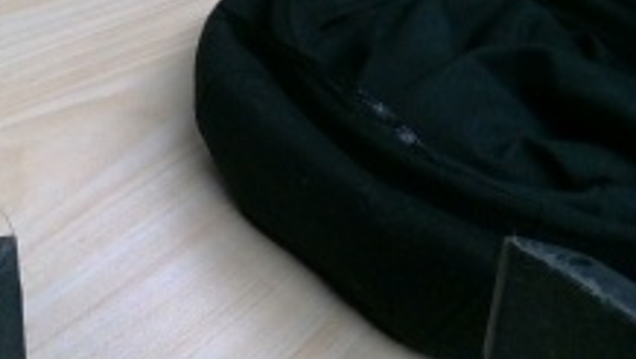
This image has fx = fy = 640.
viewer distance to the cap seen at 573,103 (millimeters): 212
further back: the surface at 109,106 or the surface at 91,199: surface at 109,106
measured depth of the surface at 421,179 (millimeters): 177
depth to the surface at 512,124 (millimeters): 208
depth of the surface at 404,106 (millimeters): 201
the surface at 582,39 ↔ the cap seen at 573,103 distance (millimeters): 116
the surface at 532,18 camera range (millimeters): 291
